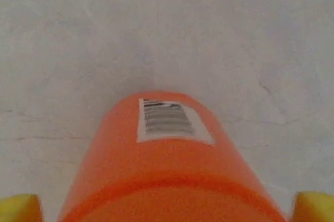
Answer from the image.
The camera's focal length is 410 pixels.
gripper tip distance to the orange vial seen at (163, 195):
23 millimeters
